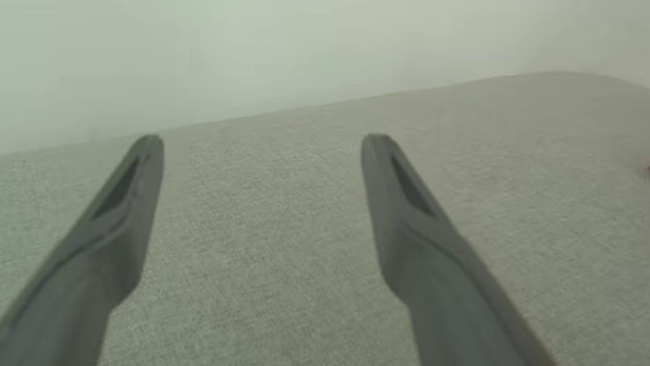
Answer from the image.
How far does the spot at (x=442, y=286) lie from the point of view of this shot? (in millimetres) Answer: approx. 87 mm
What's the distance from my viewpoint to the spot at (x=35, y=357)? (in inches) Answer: approx. 2.4 in
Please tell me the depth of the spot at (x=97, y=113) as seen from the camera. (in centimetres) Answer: approx. 46.9 cm
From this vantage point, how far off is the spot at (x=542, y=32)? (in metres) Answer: approx. 0.796 m
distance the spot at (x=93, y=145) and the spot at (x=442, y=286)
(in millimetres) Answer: approx. 279 mm
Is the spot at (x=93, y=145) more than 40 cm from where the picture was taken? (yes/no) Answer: no
